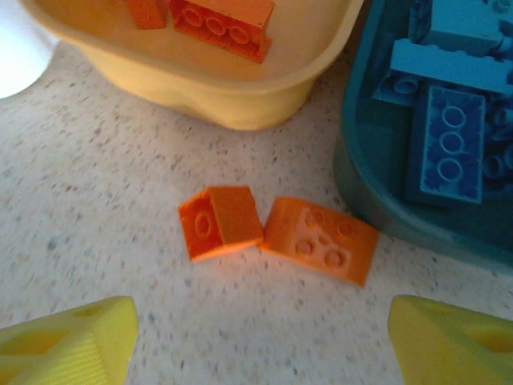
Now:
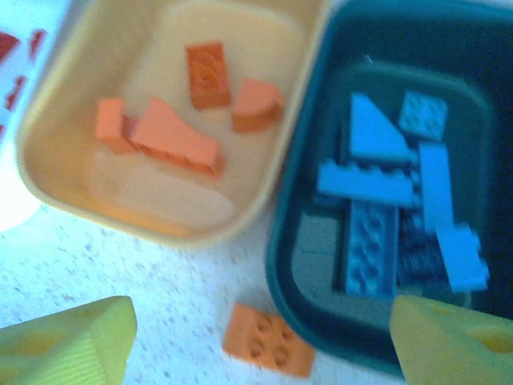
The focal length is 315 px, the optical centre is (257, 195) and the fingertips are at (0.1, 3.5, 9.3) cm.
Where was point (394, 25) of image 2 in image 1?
out of view
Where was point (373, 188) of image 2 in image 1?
[459, 72]
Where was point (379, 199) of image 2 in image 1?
[466, 84]
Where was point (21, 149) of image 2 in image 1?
out of view
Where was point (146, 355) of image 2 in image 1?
[163, 260]
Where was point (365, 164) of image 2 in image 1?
[447, 47]
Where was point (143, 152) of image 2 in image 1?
[173, 25]
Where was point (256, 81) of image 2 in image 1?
out of view
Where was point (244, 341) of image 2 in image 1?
[290, 237]
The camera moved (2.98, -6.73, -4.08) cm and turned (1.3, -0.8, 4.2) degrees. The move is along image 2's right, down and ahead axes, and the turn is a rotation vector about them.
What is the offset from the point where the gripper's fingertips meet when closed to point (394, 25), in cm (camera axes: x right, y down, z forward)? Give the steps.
Same point in image 1: out of view, so can't triangulate
Depth ≈ 23.3 cm
Right of the camera ≈ 10.3 cm
Down from the camera ≈ -12.8 cm
Offset = (right, down, depth) - fingertips = (10.3, -12.8, 23.3) - (0.1, 3.5, 9.3) = (10.2, -16.3, 14.0) cm
Would the fingertips close on that exact spot? no
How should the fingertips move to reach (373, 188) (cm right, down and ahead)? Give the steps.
Same point in image 1: (459, 72)
Lens distortion: small
With the camera's turn undone = (459, 72) rotated by (-1.3, 0.8, -4.2) degrees = (454, 65)
Disparity in y = 65 - 188 = -123 px
Pixels from centre = 65 - 195 = -130 px
Depth = (focal length × move down - pixels from centre × move ahead) / disparity = (315 × (-6.73) - (-130) × (-4.08)) / (-123) = (-2119.95 - 530.4) / (-123) = -2650.35 / (-123) = 21.5 cm
Right of the camera = (x - centre x) × depth / focal length = (373 - 257) × 21.5 / 315 = 7.9 cm
Down from the camera = (y - centre y) × depth / focal length = (188 - 195) × 21.5 / 315 = -0.5 cm
Offset = (right, down, depth) - fingertips = (7.9, -0.5, 21.5) - (0.1, 3.5, 9.3) = (7.8, -4.0, 12.2) cm
Would the fingertips close on that exact spot? no
